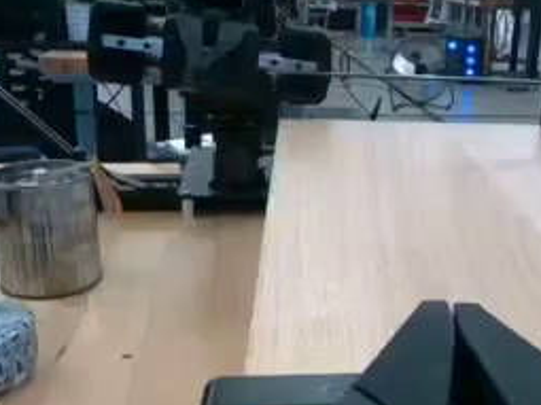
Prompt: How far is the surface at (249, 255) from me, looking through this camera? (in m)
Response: 0.639m

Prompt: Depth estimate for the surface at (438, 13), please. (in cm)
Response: 500.7cm

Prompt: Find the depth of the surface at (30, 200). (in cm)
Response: 54.4cm

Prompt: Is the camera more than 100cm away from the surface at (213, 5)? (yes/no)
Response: no

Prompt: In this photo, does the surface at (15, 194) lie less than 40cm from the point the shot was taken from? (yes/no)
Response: no

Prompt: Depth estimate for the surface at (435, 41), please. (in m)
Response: 5.108m

